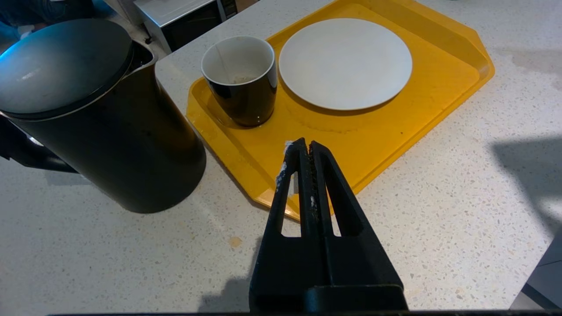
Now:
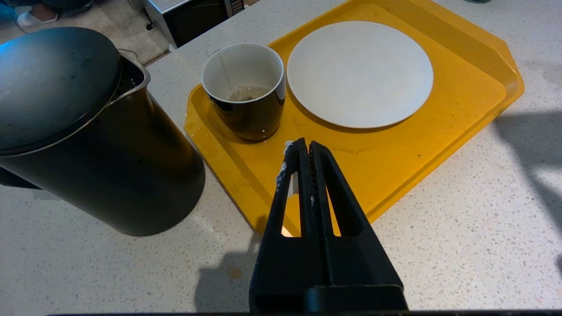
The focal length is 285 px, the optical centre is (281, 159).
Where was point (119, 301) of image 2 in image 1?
[129, 270]
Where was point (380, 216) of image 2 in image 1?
[367, 186]
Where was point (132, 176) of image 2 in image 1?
[142, 148]
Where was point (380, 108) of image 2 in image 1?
[365, 93]
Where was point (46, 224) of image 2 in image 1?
[60, 207]
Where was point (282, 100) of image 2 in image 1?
[274, 88]
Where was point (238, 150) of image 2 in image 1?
[236, 135]
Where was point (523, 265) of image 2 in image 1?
[498, 223]
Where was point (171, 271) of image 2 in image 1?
[177, 241]
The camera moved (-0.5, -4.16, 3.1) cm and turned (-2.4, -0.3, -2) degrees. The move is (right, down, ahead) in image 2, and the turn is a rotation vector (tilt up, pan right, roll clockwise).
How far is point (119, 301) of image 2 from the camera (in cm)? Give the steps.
Match in image 1: (129, 270)
Lens distortion: small
With the camera's turn undone = (129, 270) rotated by (2.4, 0.3, 2) degrees = (130, 251)
Disparity in y = 251 - 301 = -50 px
Pixels from centre = 251 - 159 = 92 px
Depth = (focal length · move down - pixels from centre · move ahead) / disparity = (285 · (-4.16) - 92 · 3.1) / (-50) = (-1185.6 - 285.2) / (-50) = -1470.8 / (-50) = 29.4 cm
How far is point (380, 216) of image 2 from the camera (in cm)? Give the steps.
Match in image 1: (367, 186)
Lens distortion: small
With the camera's turn undone = (367, 186) rotated by (2.4, 0.3, 2) degrees = (368, 177)
Disparity in y = 177 - 216 = -39 px
Pixels from centre = 177 - 159 = 18 px
Depth = (focal length · move down - pixels from centre · move ahead) / disparity = (285 · (-4.16) - 18 · 3.1) / (-39) = (-1185.6 - 55.8) / (-39) = -1241.4 / (-39) = 31.8 cm
